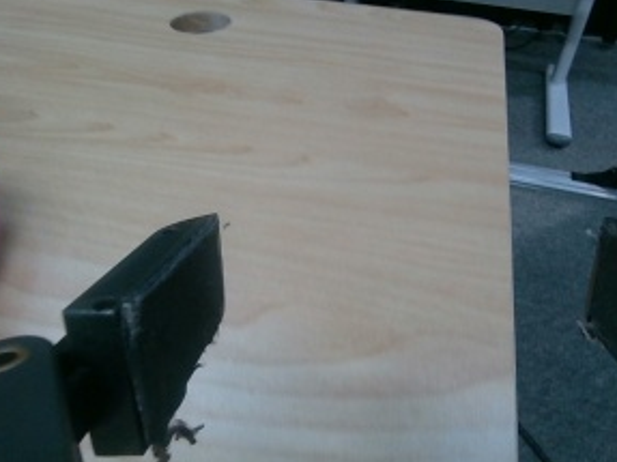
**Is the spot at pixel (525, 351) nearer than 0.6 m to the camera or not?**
No.

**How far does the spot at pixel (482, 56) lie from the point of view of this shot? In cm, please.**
34.9 cm.

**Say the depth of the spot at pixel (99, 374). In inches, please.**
2.7 in.

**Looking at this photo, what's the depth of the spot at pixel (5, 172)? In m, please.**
0.253 m.

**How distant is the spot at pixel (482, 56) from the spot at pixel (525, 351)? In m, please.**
0.667 m.

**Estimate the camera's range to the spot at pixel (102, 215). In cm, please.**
22.7 cm.

